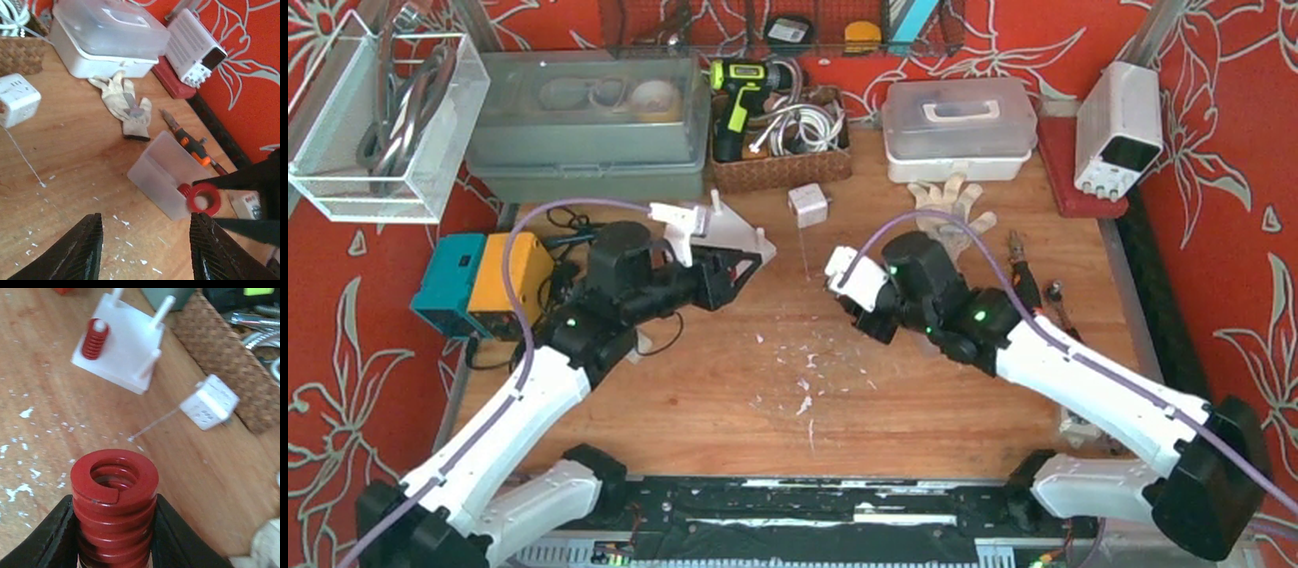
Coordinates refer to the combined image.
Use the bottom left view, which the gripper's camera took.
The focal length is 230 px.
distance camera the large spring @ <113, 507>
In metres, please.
around 0.065 metres

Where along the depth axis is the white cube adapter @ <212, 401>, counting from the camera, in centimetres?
around 32.3 centimetres

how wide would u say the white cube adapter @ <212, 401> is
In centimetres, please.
around 7.2 centimetres

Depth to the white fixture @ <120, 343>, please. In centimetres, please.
around 36.1 centimetres

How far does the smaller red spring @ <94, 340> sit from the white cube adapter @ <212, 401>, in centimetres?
around 18.5 centimetres

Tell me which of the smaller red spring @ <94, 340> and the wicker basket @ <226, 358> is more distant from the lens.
the wicker basket

